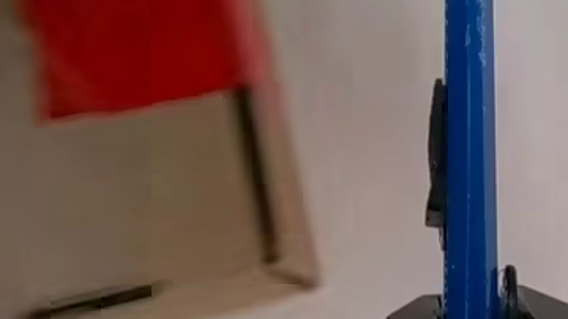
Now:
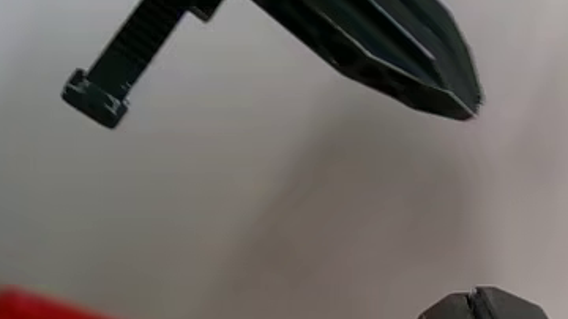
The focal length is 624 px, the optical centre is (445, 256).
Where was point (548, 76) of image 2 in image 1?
out of view
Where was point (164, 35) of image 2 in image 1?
out of view
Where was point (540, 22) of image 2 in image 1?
out of view
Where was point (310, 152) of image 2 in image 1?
out of view
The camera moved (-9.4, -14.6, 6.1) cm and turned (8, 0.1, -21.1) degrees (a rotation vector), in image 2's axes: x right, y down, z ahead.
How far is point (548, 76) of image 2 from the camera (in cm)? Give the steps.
Same point in image 1: out of view, so can't triangulate
Depth by eye ≈ 21.1 cm
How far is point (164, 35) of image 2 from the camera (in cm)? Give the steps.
Same point in image 1: out of view, so can't triangulate
Depth by eye ≈ 14.6 cm
